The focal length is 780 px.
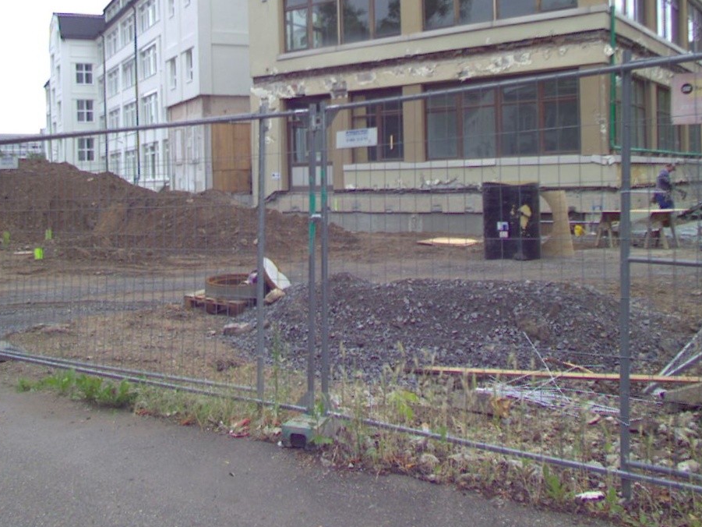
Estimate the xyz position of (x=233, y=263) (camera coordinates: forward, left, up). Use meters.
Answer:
(15.79, 2.42, 0.01)

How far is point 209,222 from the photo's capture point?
59.8ft

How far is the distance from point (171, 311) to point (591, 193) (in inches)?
690

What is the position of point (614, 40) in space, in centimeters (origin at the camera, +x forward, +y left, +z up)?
(2326, -758, 633)

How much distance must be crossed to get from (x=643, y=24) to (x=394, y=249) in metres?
15.2

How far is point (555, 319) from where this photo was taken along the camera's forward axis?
7.21m

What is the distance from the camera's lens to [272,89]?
29.4m

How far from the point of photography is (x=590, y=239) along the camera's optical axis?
19.4m

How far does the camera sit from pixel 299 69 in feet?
93.5

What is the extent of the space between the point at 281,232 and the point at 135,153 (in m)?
52.2

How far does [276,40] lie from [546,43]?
10.2 m

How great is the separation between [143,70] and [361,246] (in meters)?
51.3

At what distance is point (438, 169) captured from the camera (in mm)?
25970

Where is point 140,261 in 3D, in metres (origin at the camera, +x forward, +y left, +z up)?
(16.10, 4.45, 0.02)

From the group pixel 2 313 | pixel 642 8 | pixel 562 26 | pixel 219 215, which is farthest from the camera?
pixel 642 8

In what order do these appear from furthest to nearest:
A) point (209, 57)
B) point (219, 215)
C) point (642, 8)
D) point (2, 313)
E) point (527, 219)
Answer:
point (209, 57)
point (642, 8)
point (219, 215)
point (527, 219)
point (2, 313)

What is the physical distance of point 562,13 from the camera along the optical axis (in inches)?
920

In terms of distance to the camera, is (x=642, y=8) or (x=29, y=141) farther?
(x=642, y=8)

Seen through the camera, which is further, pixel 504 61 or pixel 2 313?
pixel 504 61

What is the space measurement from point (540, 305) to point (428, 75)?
19634 millimetres

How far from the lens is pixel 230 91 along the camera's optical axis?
41.2 metres

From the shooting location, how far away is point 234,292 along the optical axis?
28.8 ft

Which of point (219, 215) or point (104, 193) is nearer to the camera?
point (219, 215)
